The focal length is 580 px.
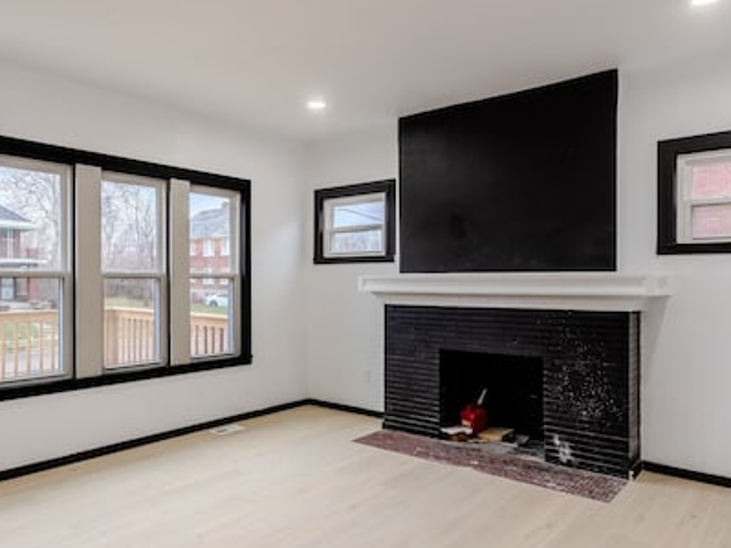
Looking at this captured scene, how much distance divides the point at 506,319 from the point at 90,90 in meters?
3.46

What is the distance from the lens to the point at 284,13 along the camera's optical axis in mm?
3061

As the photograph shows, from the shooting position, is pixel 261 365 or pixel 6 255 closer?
pixel 6 255

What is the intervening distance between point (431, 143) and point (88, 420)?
11.3ft

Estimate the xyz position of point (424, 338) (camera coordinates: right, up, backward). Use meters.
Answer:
(0.46, -0.53, -4.81)

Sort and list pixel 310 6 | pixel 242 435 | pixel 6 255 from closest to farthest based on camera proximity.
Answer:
1. pixel 310 6
2. pixel 6 255
3. pixel 242 435

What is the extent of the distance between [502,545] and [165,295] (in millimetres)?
3041

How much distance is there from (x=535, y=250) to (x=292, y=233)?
2.38 m

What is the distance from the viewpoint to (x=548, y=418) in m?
4.21

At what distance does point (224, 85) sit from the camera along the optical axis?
411cm

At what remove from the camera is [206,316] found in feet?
16.6

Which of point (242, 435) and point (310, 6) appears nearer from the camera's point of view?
point (310, 6)

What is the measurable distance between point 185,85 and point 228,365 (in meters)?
2.38

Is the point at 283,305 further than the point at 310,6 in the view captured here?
Yes

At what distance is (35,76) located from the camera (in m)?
3.67

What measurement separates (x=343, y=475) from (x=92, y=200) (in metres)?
2.60

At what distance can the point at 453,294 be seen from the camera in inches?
180

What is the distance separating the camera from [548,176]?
4.38 meters

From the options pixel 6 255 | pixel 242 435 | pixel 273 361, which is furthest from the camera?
pixel 273 361

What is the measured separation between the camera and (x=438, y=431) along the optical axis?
4.72 meters

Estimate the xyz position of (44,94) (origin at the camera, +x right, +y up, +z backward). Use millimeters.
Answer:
(-2174, 1217, -3711)

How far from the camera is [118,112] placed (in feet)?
13.7

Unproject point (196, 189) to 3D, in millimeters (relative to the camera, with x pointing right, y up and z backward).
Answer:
(-1468, 728, -4873)
